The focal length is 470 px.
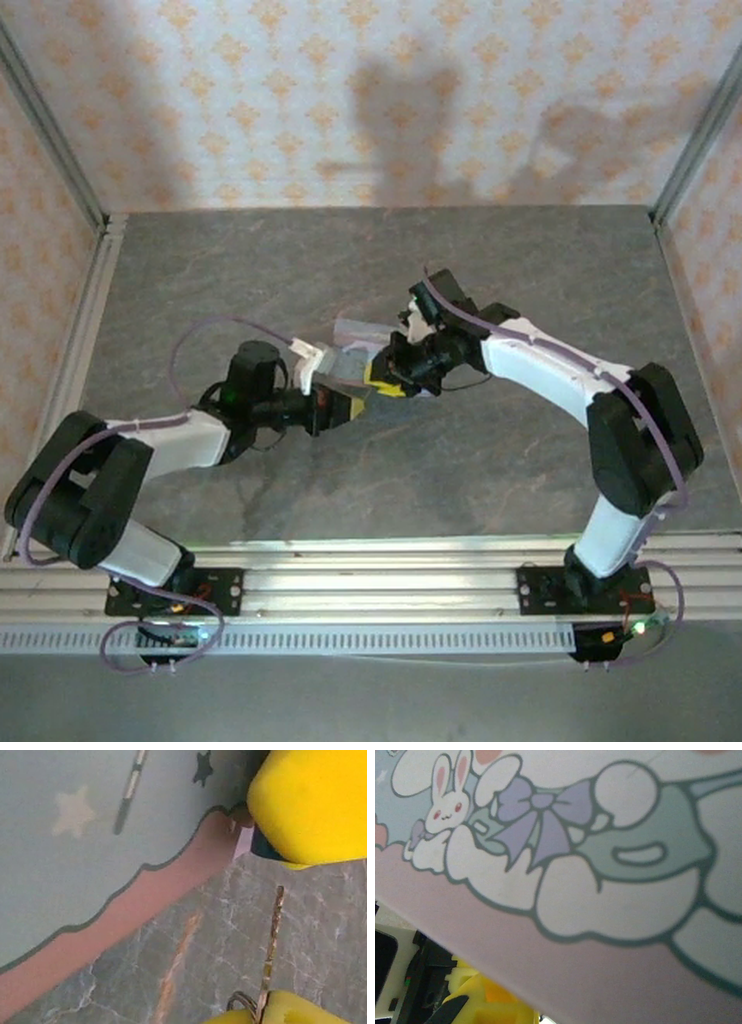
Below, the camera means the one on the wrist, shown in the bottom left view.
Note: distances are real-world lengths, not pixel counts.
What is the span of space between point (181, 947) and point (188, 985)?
1.6cm

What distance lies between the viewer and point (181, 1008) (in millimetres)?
193

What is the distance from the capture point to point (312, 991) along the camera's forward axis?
0.237 meters

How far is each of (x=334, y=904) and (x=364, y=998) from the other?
5.5 cm

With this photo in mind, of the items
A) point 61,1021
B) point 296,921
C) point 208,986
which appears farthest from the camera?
point 296,921

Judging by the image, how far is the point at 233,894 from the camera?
231 millimetres

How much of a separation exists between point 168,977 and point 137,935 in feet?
0.068

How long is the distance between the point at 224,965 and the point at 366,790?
155 millimetres

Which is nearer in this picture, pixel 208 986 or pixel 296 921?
pixel 208 986

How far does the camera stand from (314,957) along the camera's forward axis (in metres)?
0.246

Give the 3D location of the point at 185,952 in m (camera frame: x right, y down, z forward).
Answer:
(0.002, 0.027, 0.204)

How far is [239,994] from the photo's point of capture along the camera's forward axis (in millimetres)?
196

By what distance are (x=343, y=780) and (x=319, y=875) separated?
8.52 inches

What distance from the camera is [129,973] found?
186mm

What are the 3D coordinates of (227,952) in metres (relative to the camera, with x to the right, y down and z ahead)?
(0.021, 0.029, 0.216)

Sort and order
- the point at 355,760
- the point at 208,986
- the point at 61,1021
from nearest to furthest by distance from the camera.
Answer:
1. the point at 355,760
2. the point at 61,1021
3. the point at 208,986

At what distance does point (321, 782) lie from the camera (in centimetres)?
6.7

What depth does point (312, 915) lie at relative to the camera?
0.257 metres

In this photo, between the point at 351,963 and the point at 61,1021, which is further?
the point at 351,963

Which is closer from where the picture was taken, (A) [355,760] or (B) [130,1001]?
(A) [355,760]

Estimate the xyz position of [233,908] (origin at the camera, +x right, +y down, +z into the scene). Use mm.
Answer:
(25, 10, 227)

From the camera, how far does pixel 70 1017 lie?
0.170 m

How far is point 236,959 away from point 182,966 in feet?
0.098
